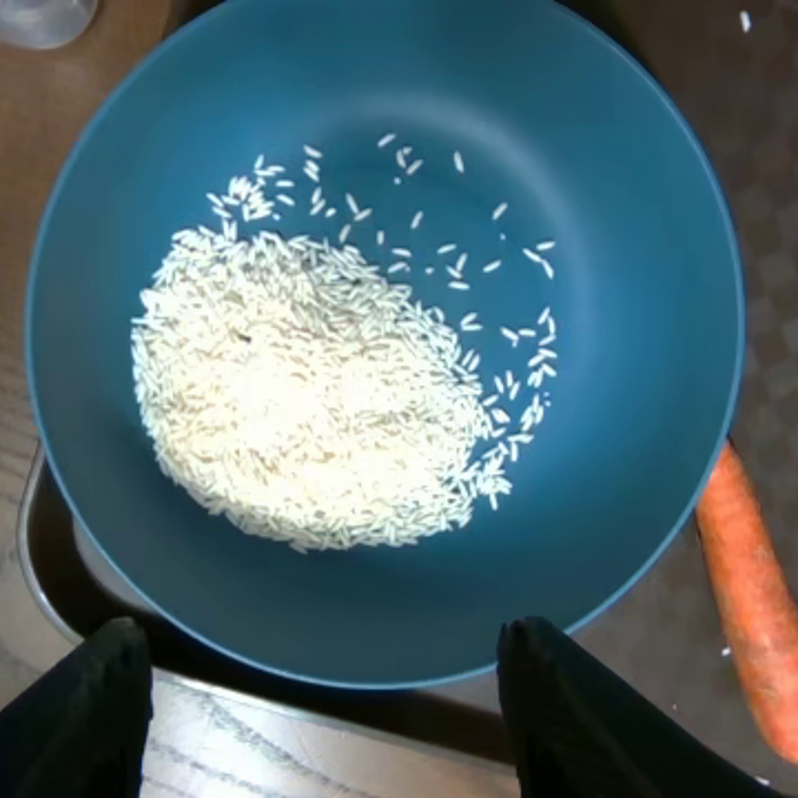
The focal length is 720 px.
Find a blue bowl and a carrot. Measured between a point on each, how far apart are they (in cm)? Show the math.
Blue bowl: at (490, 78), depth ≈ 21.6 cm
Carrot: at (781, 672), depth ≈ 24.8 cm
Gap in the image plane ≈ 22.0 cm
Depth gap = 24.8 - 21.6 = 3.2 cm
Distance = √(gap in the image plane² + depth gap²) = √(22.0² + 3.2²) = 22.2 cm
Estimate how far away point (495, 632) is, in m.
0.22
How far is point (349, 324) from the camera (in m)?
0.24
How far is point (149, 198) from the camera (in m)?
0.22
